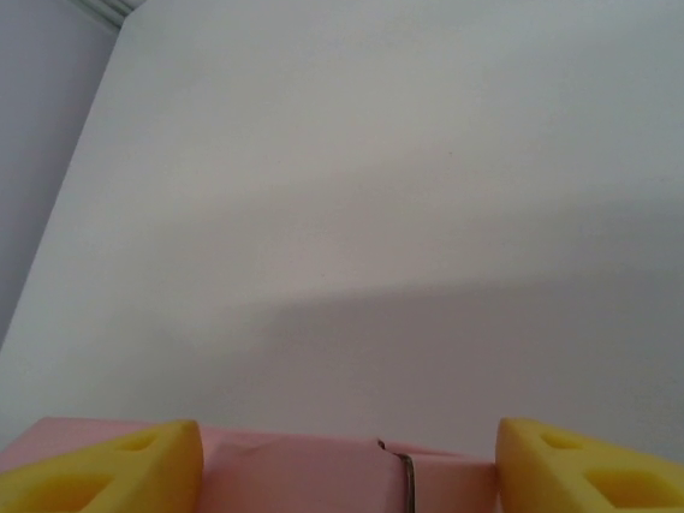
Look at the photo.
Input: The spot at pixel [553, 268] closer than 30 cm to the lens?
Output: yes
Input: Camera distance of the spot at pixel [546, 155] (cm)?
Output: 18.1 cm
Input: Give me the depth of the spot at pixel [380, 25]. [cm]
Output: 27.7 cm
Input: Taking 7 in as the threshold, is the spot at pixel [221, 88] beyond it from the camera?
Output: yes
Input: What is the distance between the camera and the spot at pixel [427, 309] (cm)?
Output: 19.2 cm
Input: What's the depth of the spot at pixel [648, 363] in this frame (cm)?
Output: 13.6 cm
